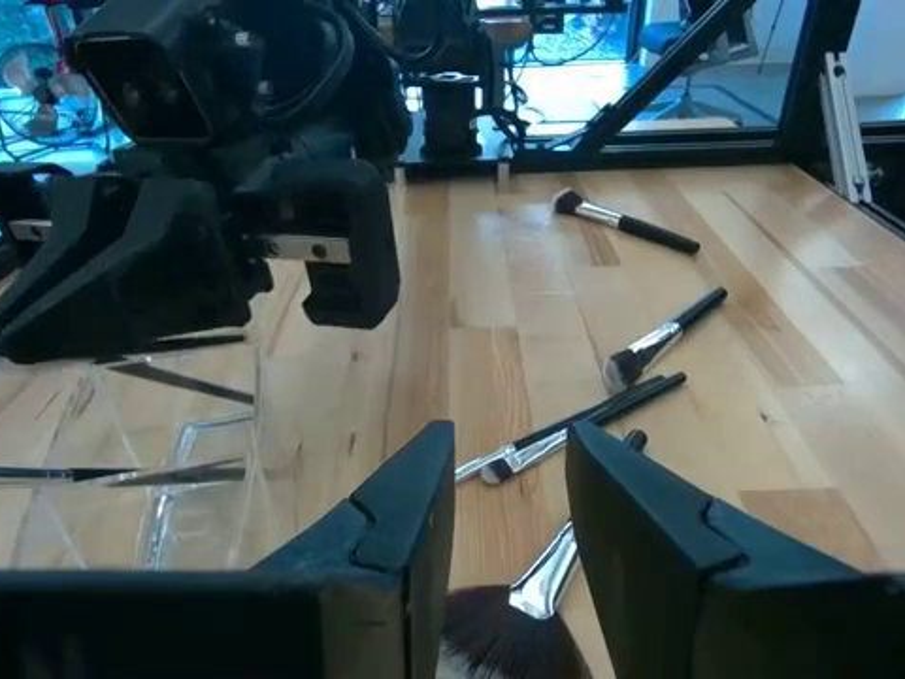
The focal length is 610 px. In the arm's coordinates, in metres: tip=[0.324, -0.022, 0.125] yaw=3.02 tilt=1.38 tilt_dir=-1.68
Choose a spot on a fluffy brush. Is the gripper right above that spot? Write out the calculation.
Fluffy brush: at (515, 602)
Where the gripper would land: below the image
Gap right in the image ≈ 0.001 m
Gap up in the image ≈ 0.067 m
Image right, in the arm's axes = (cos(yaw), sin(yaw)) = (cos(3.02), sin(3.02)) = (-0.993, 0.121)
Image up, in the arm's axes = (-sin(yaw), cos(yaw)) = (-0.121, -0.993)
Move = gap right · image right + gap up · image up = 0.001 · (-0.993, 0.121) + 0.067 · (-0.121, -0.993) = (-0.009, -0.066) m
Goal = tip + move = (0.324, -0.022) + (-0.009, -0.066) = (0.315, -0.088) m
Distance to move = √((-0.009)² + (-0.066)²) = 0.067 m
Lined up (within 0.02 m)? 0.067 ≥ 0.02, so no
